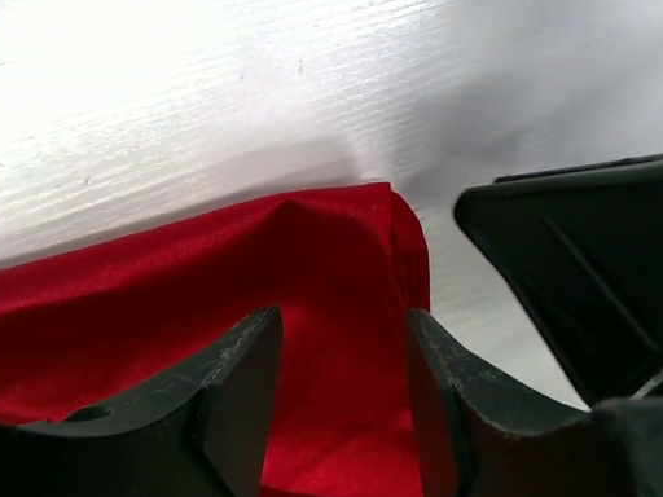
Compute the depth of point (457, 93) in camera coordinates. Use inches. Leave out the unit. 7.6
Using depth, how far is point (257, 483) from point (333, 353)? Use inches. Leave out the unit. 3.9
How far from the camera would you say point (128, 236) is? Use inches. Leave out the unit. 7.7
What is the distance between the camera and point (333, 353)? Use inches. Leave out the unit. 8.7
